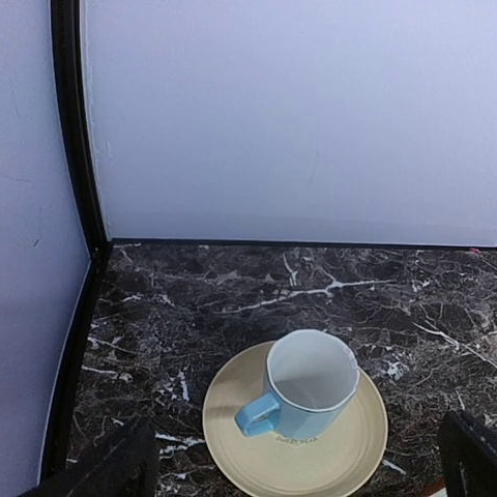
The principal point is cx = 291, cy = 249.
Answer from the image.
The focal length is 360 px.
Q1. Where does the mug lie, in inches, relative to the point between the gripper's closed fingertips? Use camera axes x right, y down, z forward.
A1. (0.8, 2.7, 9.9)

